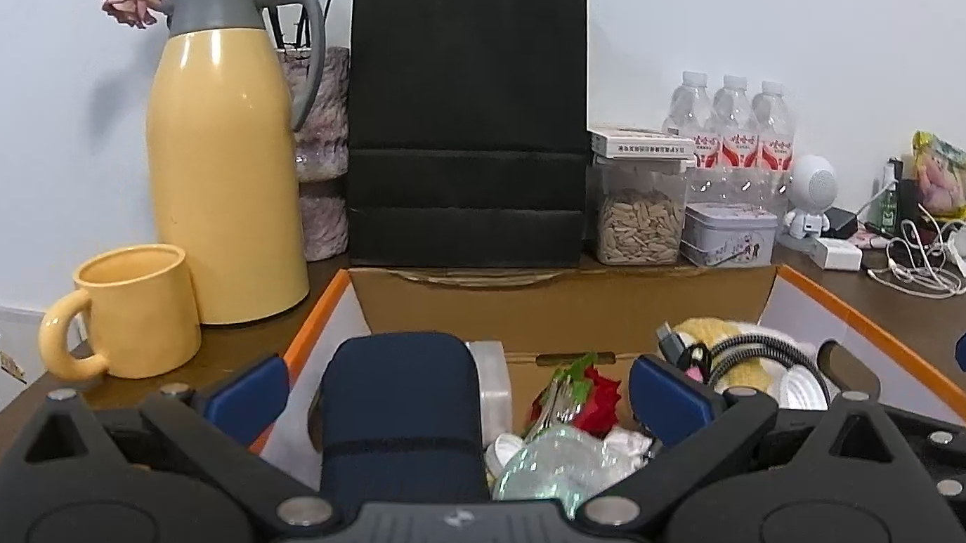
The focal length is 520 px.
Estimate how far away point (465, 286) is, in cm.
34.9
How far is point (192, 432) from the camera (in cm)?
7.5
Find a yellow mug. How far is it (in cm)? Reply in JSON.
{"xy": [133, 296], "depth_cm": 30.6}
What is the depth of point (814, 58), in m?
0.599
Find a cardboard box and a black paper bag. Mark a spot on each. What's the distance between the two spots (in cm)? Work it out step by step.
Cardboard box: pixel (551, 315), depth ~ 35.4 cm
Black paper bag: pixel (468, 64), depth ~ 52.1 cm
Offset across the image ~ 23.7 cm
Depth offset = 52.1 - 35.4 = 16.7 cm
Straight-line distance = sqrt(offset across the image**2 + depth offset**2) = sqrt(23.7**2 + 16.7**2) = 29.0 cm
